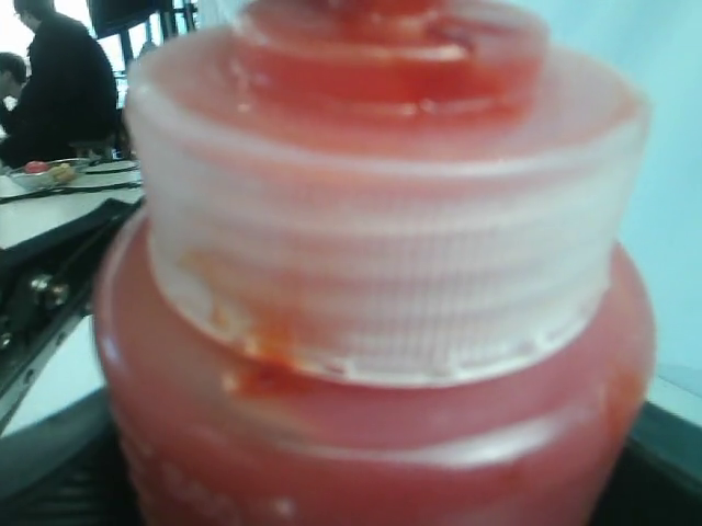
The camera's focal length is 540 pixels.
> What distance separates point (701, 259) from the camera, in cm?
about 25.1 centimetres
